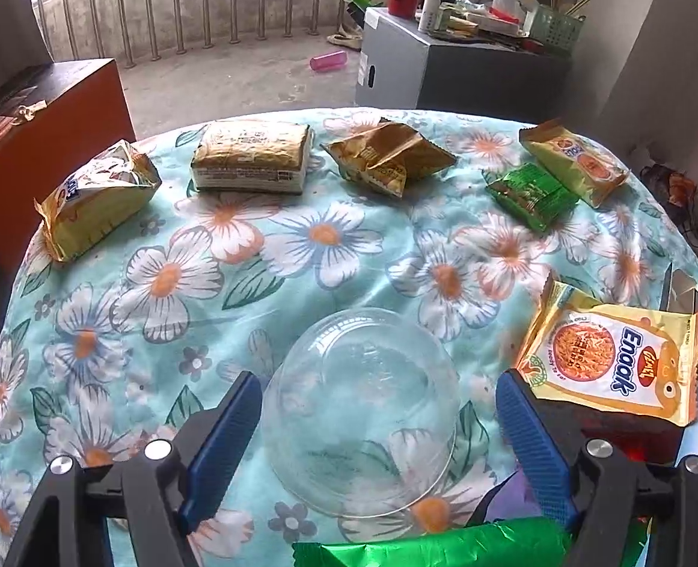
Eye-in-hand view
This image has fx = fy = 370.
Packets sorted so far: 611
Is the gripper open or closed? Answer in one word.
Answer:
Open
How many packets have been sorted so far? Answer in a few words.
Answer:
611 packets
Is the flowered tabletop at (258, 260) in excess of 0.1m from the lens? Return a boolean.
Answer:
true
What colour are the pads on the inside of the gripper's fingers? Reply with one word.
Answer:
Blue
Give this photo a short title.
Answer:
Snack packets on a floral tablecloth
